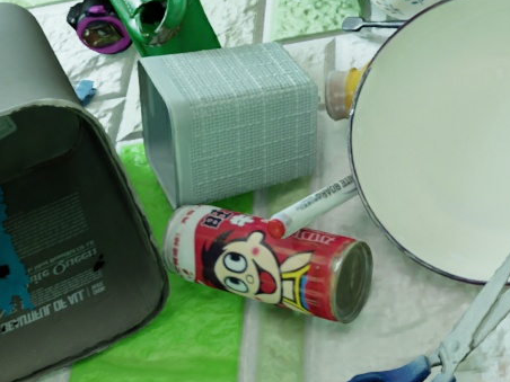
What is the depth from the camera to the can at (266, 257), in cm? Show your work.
Edges: (163, 237), (372, 285)
Real size across the line of sight ≈ 14.0 cm
Size in pixels = sqrt((372 - 163)^2 + (285 - 237)^2) = 214 px
Focal length ≈ 1040 px
Depth = focal length * real size / size in pixels = 1040 * 14.0 / 214 = 68.0 cm
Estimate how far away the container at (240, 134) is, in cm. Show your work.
Edges: (142, 124), (317, 124)
Real size across the line of sight ≈ 12.7 cm
Size in pixels = 317 - 142 = 175 px
Depth = focal length * real size / size in pixels = 1040 * 12.7 / 175 = 75.5 cm
